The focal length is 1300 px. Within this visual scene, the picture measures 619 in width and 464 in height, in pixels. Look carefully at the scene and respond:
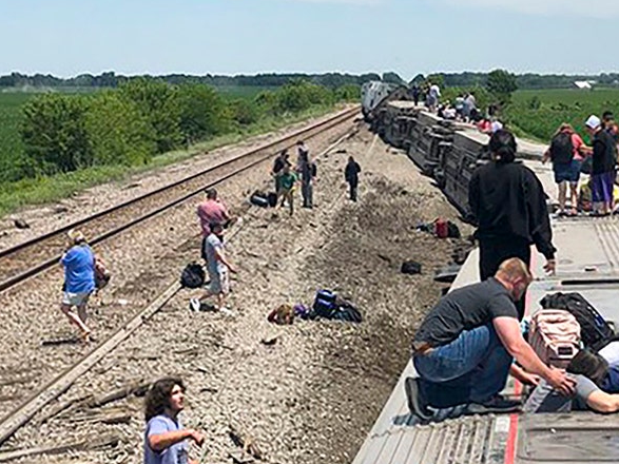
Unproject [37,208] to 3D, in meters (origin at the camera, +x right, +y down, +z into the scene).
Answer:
(-6.69, -0.59, 31.79)

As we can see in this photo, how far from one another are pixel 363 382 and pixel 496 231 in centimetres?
491

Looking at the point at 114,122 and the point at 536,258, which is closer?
the point at 536,258

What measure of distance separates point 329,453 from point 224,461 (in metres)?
1.47

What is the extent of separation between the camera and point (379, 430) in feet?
26.6

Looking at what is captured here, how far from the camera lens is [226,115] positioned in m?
73.2

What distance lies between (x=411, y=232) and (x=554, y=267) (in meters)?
16.3

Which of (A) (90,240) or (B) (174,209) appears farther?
(B) (174,209)

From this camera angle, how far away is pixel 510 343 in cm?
770

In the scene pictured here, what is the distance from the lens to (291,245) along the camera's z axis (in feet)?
81.9

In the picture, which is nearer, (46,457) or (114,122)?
(46,457)

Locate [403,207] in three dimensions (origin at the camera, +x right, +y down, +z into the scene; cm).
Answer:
(233, -61, 3251)

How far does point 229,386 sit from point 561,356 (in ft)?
19.4

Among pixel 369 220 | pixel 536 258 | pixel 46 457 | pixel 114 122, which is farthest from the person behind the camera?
pixel 114 122

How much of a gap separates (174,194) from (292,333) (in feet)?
56.5

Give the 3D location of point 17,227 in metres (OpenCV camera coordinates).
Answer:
(-6.29, -0.10, 27.81)

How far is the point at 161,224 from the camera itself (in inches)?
1086

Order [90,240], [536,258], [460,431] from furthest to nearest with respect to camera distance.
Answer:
[90,240] → [536,258] → [460,431]

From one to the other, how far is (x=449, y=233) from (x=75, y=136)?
73.1 ft

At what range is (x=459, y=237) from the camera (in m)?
28.4

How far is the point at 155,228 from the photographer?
26.9m

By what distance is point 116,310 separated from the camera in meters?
18.1

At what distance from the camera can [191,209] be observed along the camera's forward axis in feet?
98.9
